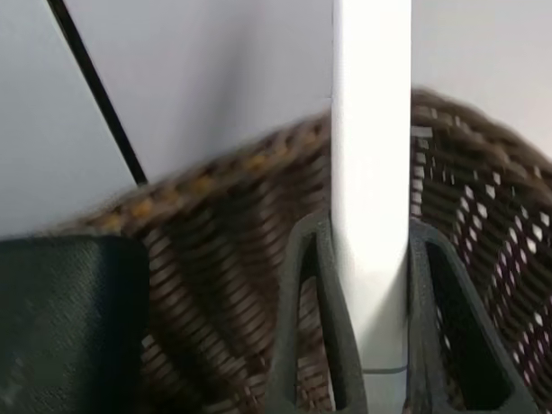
- Give the 3D distance separating the white marker pen seen at column 370, row 149 and pixel column 61, row 106. Roughly is fine.
- ~9 centimeters
- Camera-to-white marker pen seen at column 370, row 149 range? Roughly is fine.
- ~14 centimeters
- Looking at this photo, what's the depth of the black block seen at column 7, row 392? Roughly is fine.
- ~15 centimeters
